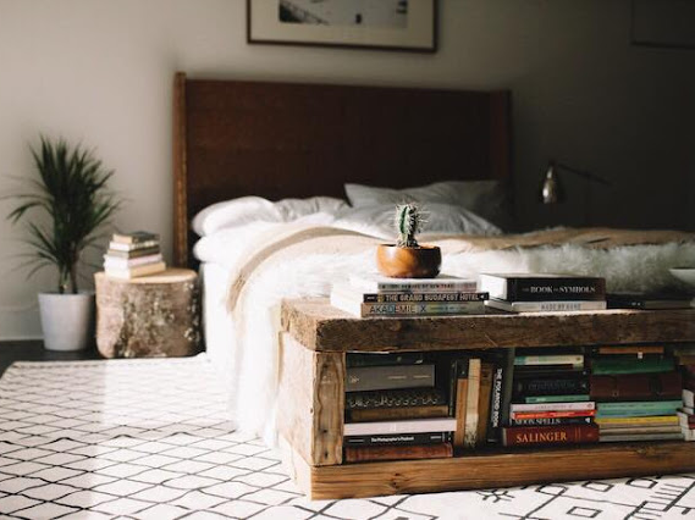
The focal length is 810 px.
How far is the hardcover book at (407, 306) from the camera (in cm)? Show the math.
Edge pixels: (330, 304), (486, 306)
Physical size: about 37.2 cm
Size in pixels = sqrt((486 - 330)^2 + (306 - 304)^2) = 156 px
Depth = focal length * physical size / size in pixels = 810 * 37.2 / 156 = 193.2 cm
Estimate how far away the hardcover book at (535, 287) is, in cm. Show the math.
Edge pixels: (481, 287), (606, 289)
Physical size: about 31.7 cm
Size in pixels = sqrt((606 - 481)^2 + (289 - 287)^2) = 125 px
Depth = focal length * physical size / size in pixels = 810 * 31.7 / 125 = 205.4 cm
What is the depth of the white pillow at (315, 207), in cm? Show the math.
Edge pixels: (278, 211), (345, 201)
Physical size: about 34.9 cm
Size in pixels = sqrt((345 - 278)^2 + (211 - 201)^2) = 68 px
Depth = focal length * physical size / size in pixels = 810 * 34.9 / 68 = 415.7 cm
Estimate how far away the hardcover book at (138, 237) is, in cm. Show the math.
Edge pixels: (111, 238), (159, 235)
Physical size: about 23.9 cm
Size in pixels = sqrt((159 - 111)^2 + (238 - 235)^2) = 48 px
Depth = focal length * physical size / size in pixels = 810 * 23.9 / 48 = 403.3 cm
